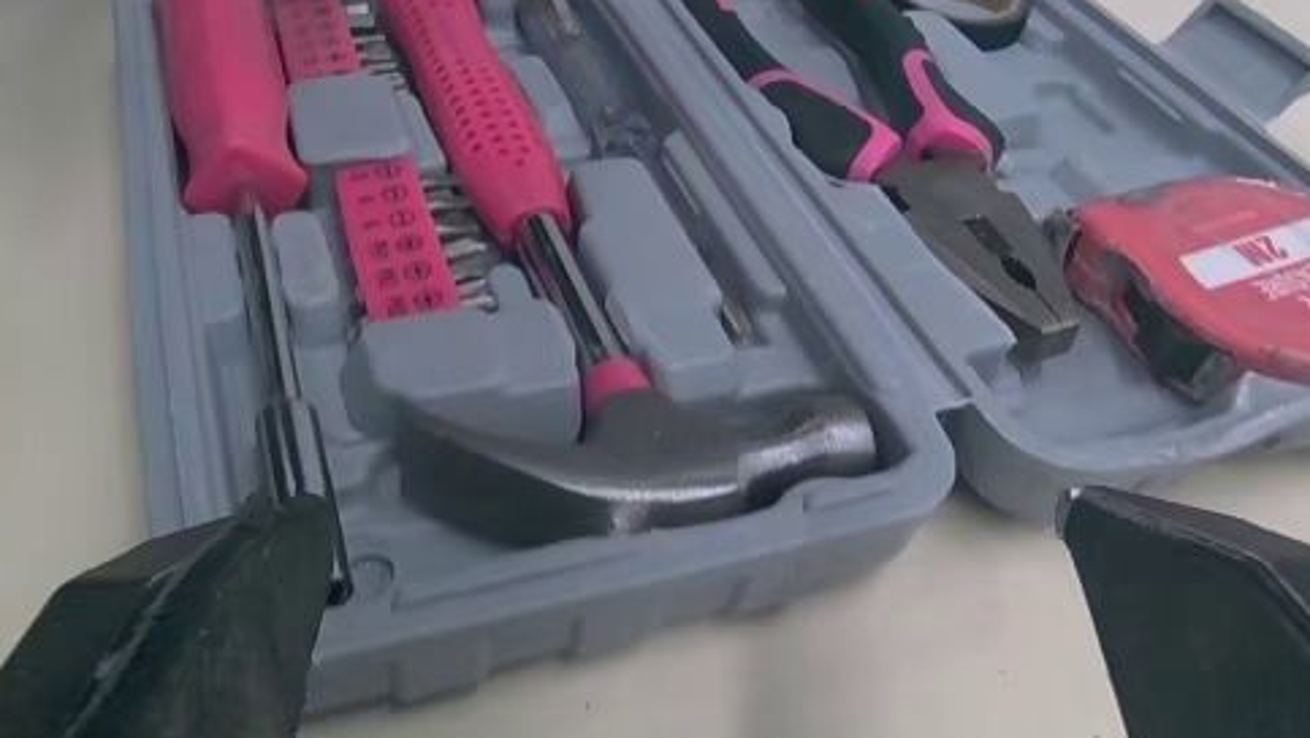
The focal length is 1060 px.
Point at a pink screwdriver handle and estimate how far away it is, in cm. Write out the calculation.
Location: (215, 42)
Edges: (170, 87), (280, 70)
Size in the image = sqrt((280 - 170)**2 + (87 - 70)**2) = 111 px
Actual size ~ 2.2 cm
Distance from the camera = focal length * actual size / size in the image = 1060 * 2.2 / 111 = 21.0 cm
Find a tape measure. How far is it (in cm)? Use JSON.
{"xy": [1221, 275], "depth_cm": 20.6}
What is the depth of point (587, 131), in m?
0.24
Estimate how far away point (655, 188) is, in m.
0.22
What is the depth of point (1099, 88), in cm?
28.0
